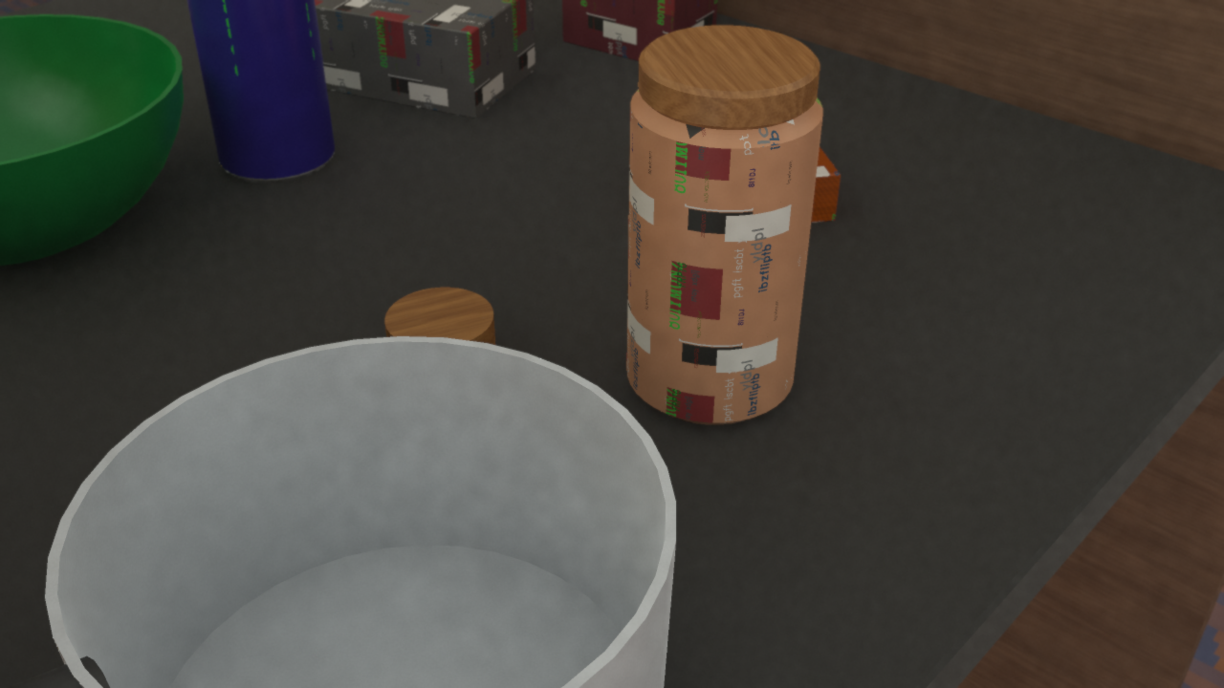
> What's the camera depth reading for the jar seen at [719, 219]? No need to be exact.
46cm
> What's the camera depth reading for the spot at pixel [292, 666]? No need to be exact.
41cm
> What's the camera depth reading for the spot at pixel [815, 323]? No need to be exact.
59cm
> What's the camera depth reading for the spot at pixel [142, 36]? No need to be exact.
68cm
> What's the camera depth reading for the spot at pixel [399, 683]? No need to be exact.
41cm
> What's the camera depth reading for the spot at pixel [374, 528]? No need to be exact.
45cm
